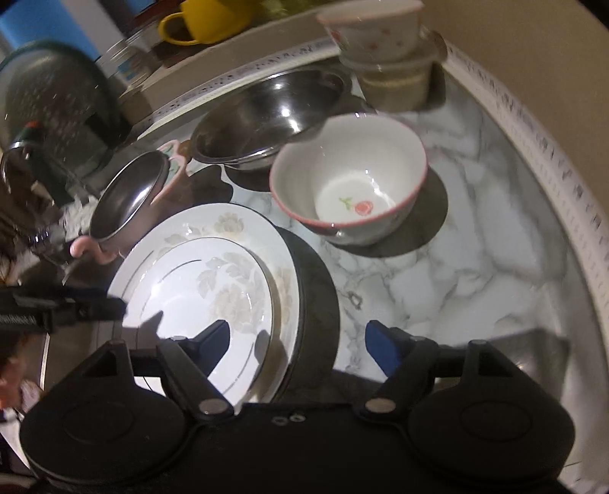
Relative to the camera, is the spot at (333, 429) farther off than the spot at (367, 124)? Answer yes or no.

no

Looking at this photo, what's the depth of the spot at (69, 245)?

453 mm

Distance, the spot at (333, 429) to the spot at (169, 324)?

223 mm

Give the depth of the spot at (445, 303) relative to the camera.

180 mm

